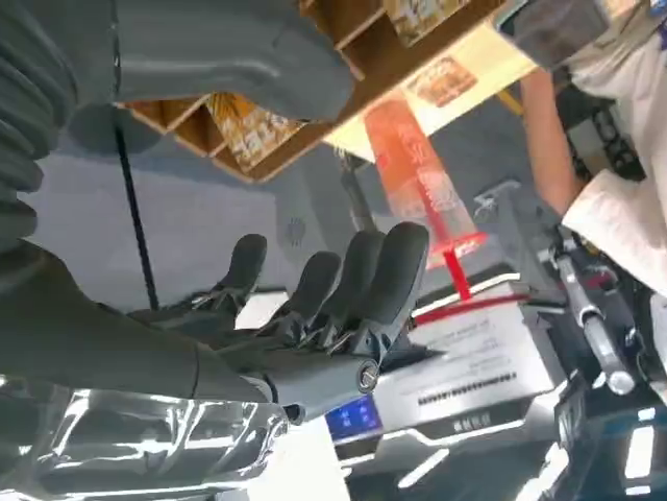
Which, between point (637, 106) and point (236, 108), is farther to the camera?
point (637, 106)

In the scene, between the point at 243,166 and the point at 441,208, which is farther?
the point at 441,208

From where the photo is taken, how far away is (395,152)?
490 millimetres

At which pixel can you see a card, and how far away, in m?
[248,125], 0.257 m

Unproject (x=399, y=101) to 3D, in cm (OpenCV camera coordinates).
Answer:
(7.6, -17.1, 51.6)

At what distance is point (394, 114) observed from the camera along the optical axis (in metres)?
0.506

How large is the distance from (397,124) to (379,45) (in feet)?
0.855

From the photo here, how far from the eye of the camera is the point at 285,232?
1.537 meters

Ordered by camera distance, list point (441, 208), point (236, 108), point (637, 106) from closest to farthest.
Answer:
point (236, 108) < point (441, 208) < point (637, 106)

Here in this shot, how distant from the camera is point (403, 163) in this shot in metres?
0.485

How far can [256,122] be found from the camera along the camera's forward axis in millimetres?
254

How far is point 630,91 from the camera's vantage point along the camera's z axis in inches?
31.74

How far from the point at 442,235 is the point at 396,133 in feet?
0.414

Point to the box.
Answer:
[360, 43]

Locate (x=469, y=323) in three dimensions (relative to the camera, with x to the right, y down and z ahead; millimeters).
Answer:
(1963, 1045, 6447)

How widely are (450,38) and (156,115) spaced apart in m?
0.164

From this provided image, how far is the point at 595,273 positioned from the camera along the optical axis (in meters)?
1.911

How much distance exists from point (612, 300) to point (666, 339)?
28.0cm

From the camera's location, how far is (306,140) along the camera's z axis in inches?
10.57
